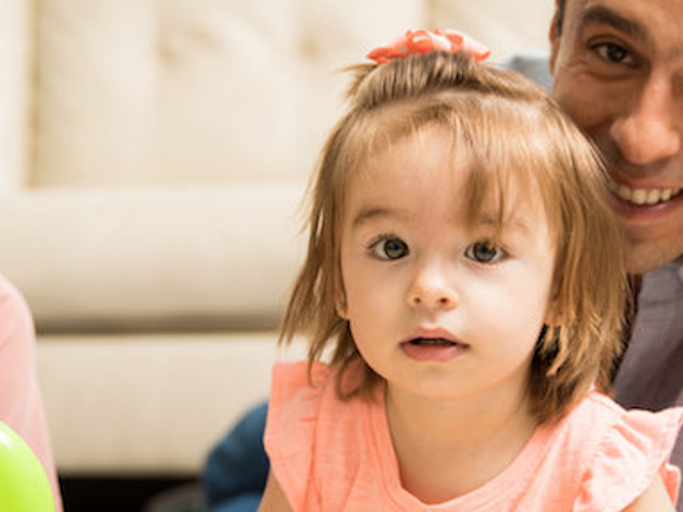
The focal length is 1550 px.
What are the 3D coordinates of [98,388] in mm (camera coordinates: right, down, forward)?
(-378, 206, 2413)

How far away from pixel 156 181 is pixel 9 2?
0.51 meters

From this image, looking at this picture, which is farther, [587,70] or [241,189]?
[241,189]

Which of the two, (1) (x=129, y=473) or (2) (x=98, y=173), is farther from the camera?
(2) (x=98, y=173)

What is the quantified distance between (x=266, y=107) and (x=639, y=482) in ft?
7.08

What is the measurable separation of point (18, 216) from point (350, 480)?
146cm

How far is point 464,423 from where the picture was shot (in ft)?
3.50

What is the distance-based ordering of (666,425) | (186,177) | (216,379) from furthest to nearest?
(186,177)
(216,379)
(666,425)

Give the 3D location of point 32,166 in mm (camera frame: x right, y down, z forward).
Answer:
(-627, -180, 3172)

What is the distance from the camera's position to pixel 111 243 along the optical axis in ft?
7.90

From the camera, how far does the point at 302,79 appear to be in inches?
122

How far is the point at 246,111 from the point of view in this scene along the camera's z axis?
10.1 feet

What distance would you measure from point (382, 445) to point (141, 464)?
54.7 inches

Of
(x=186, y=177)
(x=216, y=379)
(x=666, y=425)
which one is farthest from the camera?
(x=186, y=177)

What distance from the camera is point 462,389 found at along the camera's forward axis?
1.02 metres

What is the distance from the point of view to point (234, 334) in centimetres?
246

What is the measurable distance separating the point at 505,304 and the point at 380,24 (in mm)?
2173

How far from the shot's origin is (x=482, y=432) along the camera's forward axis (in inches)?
42.0

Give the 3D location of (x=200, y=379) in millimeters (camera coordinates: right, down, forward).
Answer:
(-220, 192, 2413)

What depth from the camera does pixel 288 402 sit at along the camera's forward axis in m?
1.14

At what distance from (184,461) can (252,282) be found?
11.8 inches

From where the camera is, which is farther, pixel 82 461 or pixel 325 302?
pixel 82 461

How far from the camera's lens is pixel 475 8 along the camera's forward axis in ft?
10.3
